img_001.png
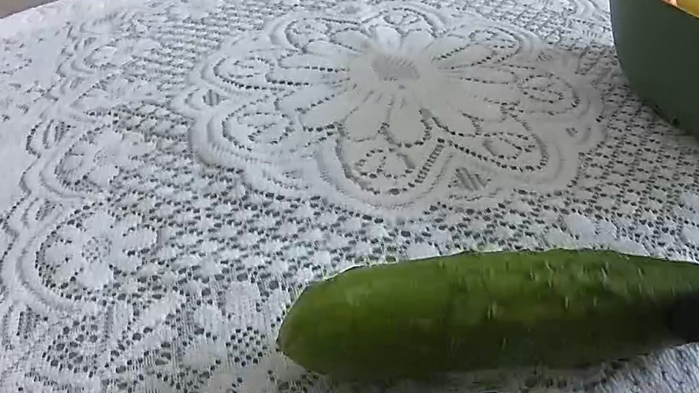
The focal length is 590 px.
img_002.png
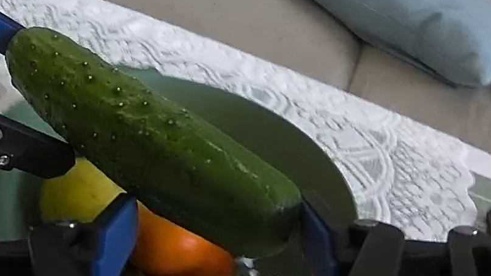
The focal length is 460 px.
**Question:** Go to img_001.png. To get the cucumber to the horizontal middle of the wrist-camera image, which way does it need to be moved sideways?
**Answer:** Left.

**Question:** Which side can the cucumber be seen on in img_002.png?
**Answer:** Left.

